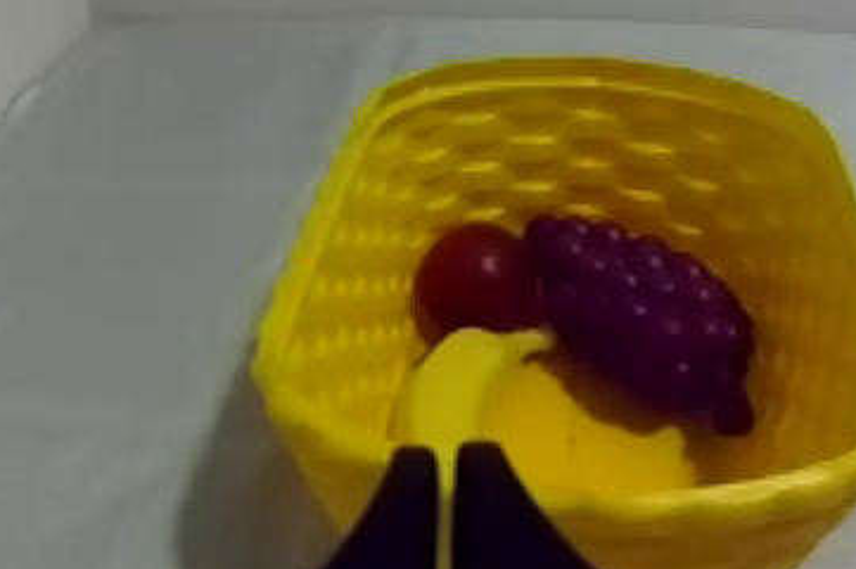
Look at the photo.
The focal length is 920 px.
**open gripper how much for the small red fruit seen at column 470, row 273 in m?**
About 0.050 m.

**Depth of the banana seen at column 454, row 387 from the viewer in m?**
Around 0.339 m.

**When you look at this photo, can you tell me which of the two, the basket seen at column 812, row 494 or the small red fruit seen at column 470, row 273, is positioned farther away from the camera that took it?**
That would be the small red fruit.

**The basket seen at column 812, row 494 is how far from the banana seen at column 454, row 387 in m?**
0.161 m

